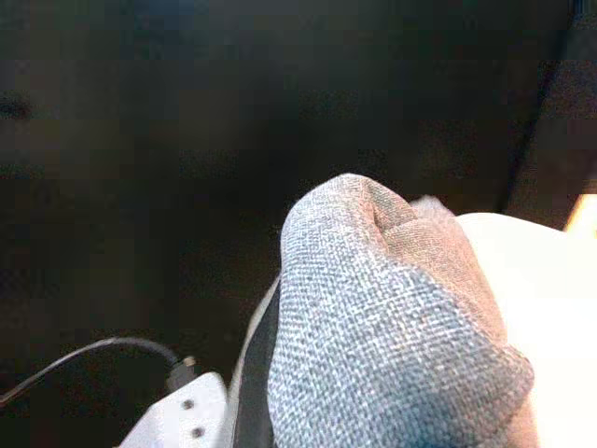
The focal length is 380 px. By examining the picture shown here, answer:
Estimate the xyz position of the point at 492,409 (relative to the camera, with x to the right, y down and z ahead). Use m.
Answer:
(0.029, 0.028, 0.055)

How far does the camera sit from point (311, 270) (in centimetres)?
6.8

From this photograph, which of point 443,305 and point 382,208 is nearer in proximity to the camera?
point 443,305

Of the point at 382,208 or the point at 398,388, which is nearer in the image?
the point at 398,388

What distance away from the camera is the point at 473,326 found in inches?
2.29

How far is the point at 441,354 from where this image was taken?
56 millimetres

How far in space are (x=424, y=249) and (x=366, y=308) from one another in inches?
1.25

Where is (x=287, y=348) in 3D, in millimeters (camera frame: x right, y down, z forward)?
(-2, 22, 63)

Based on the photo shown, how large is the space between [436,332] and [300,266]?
0.085 ft

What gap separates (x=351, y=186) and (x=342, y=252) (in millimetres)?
28

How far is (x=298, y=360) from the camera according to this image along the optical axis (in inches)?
2.40

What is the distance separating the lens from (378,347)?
57mm

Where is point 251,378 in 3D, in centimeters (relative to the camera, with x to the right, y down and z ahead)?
(-0.8, 2.8, 6.6)

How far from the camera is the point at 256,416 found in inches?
2.42

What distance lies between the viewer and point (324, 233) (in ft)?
0.24

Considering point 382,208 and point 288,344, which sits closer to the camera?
point 288,344

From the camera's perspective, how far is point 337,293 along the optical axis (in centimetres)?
6.3

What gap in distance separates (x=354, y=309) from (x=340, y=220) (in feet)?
0.07

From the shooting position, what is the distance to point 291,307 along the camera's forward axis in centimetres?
6.7

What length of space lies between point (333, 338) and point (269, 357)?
14 mm

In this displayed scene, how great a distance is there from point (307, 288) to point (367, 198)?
3.3 centimetres
